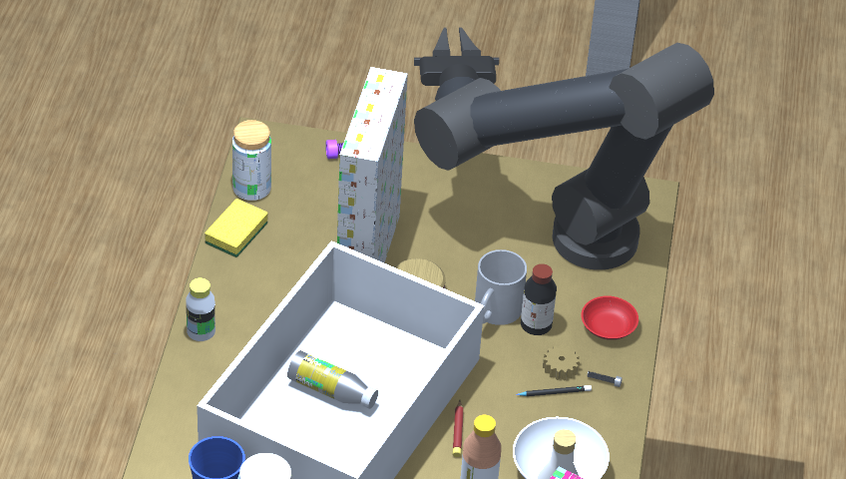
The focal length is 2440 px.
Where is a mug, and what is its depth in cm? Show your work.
Position in the image: (501, 286)
Opposite edges: (496, 324), (504, 250)
Span in pixels = √((504 − 496)² + (324 − 250)²) = 74 px
True span ≈ 11.4 cm
Depth = focal length × true span ÷ span in pixels = 2440 × 11.4 ÷ 74 = 375.9 cm
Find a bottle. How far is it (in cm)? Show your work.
Position in the image: (482, 451)
Opposite edges: (464, 446), (501, 449)
Span in pixels = √((501 − 464)² + (449 − 446)²) = 37 px
True span ≈ 5.1 cm
Depth = focal length × true span ÷ span in pixels = 2440 × 5.1 ÷ 37 = 336.3 cm
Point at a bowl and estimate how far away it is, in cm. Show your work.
Position in the image: (610, 317)
Opposite edges: (582, 317), (637, 317)
Span in pixels = 637 − 582 = 55 px
True span ≈ 8.6 cm
Depth = focal length × true span ÷ span in pixels = 2440 × 8.6 ÷ 55 = 381.5 cm
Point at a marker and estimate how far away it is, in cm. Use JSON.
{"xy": [458, 430], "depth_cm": 356.7}
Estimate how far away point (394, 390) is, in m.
3.628
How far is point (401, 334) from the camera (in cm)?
370.8
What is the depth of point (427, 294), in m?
3.632
